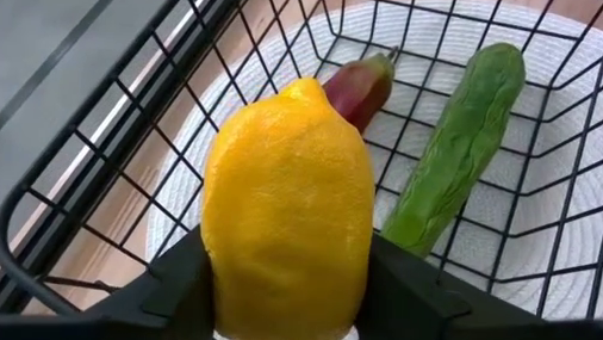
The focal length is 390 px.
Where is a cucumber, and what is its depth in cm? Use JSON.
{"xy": [468, 134], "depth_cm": 21.6}
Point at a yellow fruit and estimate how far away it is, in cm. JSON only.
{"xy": [286, 229], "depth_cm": 7.9}
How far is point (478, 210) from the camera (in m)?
0.230
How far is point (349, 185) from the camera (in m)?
0.079
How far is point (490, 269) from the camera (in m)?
0.215
